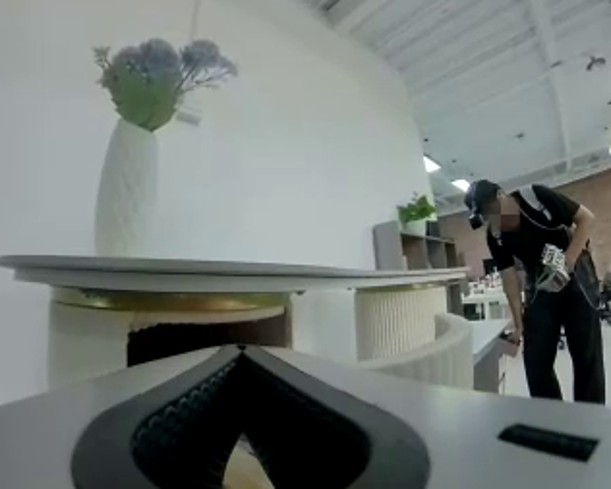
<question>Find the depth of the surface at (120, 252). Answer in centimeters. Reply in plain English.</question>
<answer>The camera is separated from the surface at (120, 252) by 26.8 centimeters.</answer>
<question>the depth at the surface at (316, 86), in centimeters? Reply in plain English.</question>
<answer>The distance between the lens and the surface at (316, 86) is 146.3 centimeters.</answer>
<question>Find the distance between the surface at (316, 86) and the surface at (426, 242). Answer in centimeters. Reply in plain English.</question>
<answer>Measured point to point, the surface at (316, 86) and the surface at (426, 242) are 112.9 centimeters apart.</answer>
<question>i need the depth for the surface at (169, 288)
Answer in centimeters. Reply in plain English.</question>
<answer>Along the camera's viewing axis, the surface at (169, 288) is 22.4 centimeters out.</answer>
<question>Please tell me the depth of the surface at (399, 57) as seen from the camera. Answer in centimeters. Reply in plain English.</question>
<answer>The distance from the camera to the surface at (399, 57) is 236.0 centimeters.</answer>
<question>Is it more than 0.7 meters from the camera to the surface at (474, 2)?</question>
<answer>Yes.</answer>
